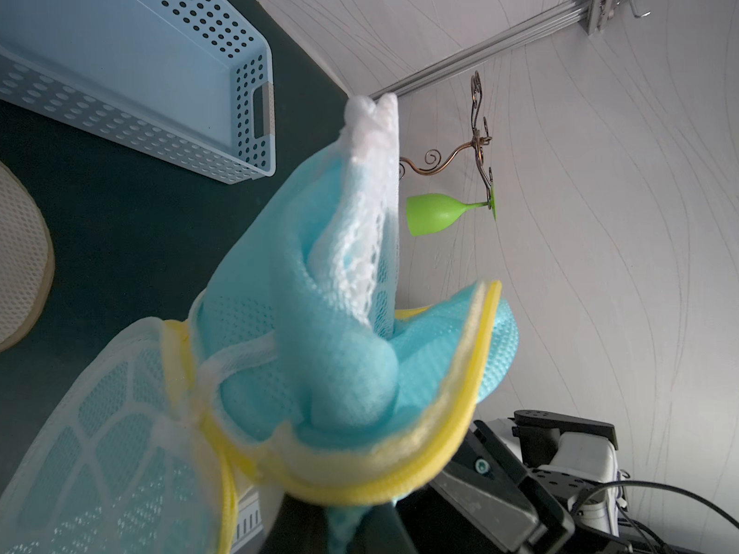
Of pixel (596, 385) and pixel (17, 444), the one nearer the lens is pixel (17, 444).
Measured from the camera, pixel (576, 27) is 28.0 in away.
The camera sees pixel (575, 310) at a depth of 27.7 in.
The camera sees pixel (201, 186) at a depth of 16.5 in.
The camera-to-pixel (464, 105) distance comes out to 31.8 in.
